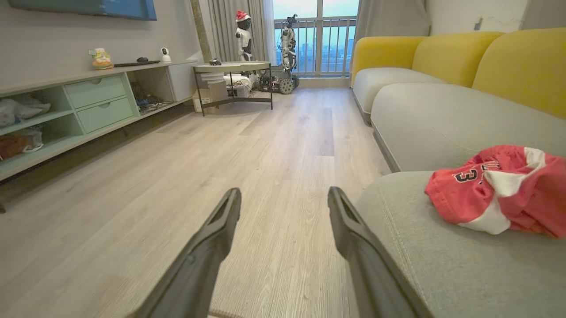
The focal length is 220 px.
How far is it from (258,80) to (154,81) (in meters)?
1.760

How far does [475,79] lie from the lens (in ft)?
4.627

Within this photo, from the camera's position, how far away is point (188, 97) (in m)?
2.290

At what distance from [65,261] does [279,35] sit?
3807 mm

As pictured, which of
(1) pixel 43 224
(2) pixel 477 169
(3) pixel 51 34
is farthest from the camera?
(3) pixel 51 34

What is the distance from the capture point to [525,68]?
1006 millimetres

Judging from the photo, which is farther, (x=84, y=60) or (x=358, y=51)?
(x=358, y=51)

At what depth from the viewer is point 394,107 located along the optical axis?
1.153 meters

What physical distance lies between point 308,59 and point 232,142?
280.3 cm

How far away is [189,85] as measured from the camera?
7.407 ft

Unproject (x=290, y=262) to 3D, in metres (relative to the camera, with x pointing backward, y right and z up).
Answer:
(-0.698, 0.026, -0.324)

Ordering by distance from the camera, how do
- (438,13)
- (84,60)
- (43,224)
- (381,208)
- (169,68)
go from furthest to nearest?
(438,13), (169,68), (84,60), (43,224), (381,208)

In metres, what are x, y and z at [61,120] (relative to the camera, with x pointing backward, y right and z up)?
(-1.291, -1.334, 0.240)

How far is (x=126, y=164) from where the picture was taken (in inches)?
53.74

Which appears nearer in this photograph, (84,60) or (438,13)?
(84,60)

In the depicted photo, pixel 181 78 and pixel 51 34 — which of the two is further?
pixel 181 78

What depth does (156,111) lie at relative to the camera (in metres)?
1.872

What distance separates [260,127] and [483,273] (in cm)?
173.9

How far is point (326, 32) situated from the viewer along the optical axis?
352.8cm

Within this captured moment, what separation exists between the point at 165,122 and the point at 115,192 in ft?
4.001

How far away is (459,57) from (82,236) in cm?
239.8

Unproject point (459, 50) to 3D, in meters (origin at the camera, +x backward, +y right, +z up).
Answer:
(-1.553, 1.274, 0.792)

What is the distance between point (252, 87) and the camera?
3.519 meters
